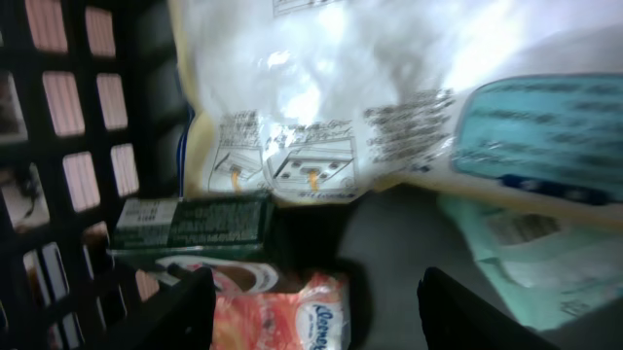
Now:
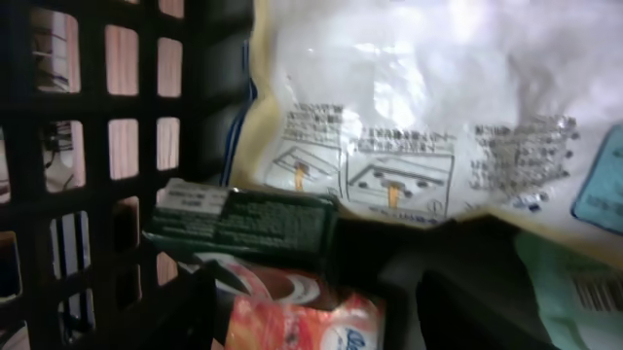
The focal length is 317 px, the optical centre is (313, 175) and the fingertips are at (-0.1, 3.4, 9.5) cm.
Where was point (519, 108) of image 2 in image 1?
[397, 88]
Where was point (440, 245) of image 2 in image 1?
[381, 216]
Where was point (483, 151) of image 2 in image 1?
[373, 130]
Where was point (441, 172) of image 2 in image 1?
[345, 153]
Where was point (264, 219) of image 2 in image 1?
[210, 220]
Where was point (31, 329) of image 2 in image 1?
out of view
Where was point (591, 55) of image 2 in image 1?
[448, 35]
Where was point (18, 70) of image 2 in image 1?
out of view
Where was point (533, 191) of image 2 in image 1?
[422, 155]
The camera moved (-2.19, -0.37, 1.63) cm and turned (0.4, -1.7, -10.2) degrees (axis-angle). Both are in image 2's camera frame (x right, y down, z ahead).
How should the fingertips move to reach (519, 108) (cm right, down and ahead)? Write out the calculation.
In image 1: (397, 88)
Lens distortion: small
Corrected for the turn = (397, 88) rotated by (-0.4, 1.7, 10.2) degrees = (421, 107)
Disparity in x = 421 - 519 = -98 px
Pixels from centre = 421 - 313 = 108 px
Depth = (focal length * move right - pixels from centre * move ahead) / disparity = (317 * (-2.19) - 108 * 1.63) / (-98) = (-694.23 - 176.04) / (-98) = -870.27 / (-98) = 8.9 cm
Right of the camera = (x - centre x) * depth / focal length = (519 - 313) * 8.9 / 317 = 5.8 cm
Down from the camera = (y - centre y) * depth / focal length = (108 - 175) * 8.9 / 317 = -1.9 cm
Offset = (right, down, depth) - fingertips = (5.8, -1.9, 8.9) - (-0.1, 3.4, 9.5) = (5.9, -5.3, -0.6) cm
If I closed now, would that point be between the fingertips? no
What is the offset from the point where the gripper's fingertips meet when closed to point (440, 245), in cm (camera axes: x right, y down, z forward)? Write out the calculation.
In image 1: (381, 216)
Lens distortion: small
Corrected for the turn = (381, 216) rotated by (-0.4, 1.7, 10.2) degrees = (382, 231)
Disparity in x = 382 - 440 = -58 px
Pixels from centre = 382 - 313 = 69 px
Depth = (focal length * move right - pixels from centre * move ahead) / disparity = (317 * (-2.19) - 69 * 1.63) / (-58) = (-694.23 - 112.47) / (-58) = -806.7 / (-58) = 13.9 cm
Right of the camera = (x - centre x) * depth / focal length = (440 - 313) * 13.9 / 317 = 5.6 cm
Down from the camera = (y - centre y) * depth / focal length = (245 - 175) * 13.9 / 317 = 3.1 cm
Offset = (right, down, depth) - fingertips = (5.6, 3.1, 13.9) - (-0.1, 3.4, 9.5) = (5.7, -0.3, 4.4) cm
If I closed now, would that point be between the fingertips? no
